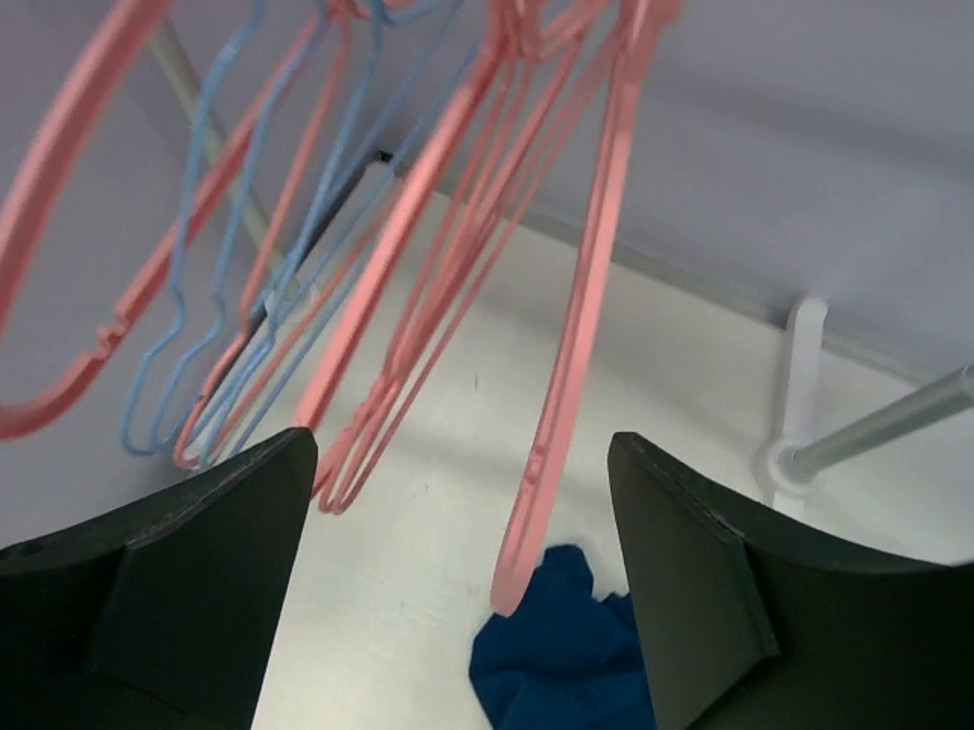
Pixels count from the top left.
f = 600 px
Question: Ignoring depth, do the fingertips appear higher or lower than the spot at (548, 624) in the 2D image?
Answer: higher

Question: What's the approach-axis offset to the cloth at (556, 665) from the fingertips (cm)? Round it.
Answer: about 4 centimeters

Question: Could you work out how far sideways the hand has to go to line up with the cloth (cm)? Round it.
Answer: right by 7 centimeters

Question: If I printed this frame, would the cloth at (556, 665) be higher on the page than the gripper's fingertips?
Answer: no

